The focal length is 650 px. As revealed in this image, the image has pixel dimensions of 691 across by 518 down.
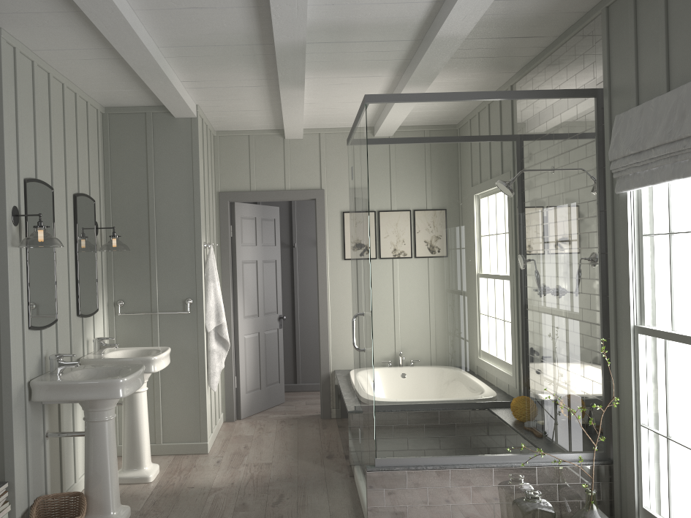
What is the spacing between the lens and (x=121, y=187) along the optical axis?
5.05 meters

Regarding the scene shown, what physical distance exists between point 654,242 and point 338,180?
3.56 metres

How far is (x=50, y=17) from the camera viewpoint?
316 centimetres

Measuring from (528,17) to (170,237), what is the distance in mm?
3042

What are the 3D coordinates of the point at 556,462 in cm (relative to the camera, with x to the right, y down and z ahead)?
(102, 99, 320)

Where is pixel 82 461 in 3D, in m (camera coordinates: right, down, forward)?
(-1.81, 1.39, 4.32)

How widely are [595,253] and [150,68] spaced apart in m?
2.69

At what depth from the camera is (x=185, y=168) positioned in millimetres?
5082

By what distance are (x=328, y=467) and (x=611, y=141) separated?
9.68 ft

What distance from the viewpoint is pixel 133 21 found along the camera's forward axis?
3.13 m

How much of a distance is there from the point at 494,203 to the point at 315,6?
1337 millimetres

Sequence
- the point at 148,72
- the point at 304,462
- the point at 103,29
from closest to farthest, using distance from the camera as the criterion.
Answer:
the point at 103,29 → the point at 148,72 → the point at 304,462

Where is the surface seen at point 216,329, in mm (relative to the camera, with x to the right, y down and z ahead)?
(-1064, 580, 5281)

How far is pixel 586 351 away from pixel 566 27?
179 centimetres

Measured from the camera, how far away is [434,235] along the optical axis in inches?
132

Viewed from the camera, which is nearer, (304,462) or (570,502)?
(570,502)

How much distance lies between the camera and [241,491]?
4.25 m

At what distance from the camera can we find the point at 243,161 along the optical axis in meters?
6.13

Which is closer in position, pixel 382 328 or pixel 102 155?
pixel 382 328

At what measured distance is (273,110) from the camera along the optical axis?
539cm

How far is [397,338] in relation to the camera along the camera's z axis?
10.9 ft

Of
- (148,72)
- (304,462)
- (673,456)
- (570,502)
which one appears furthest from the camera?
(304,462)

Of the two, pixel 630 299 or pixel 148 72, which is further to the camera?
pixel 148 72
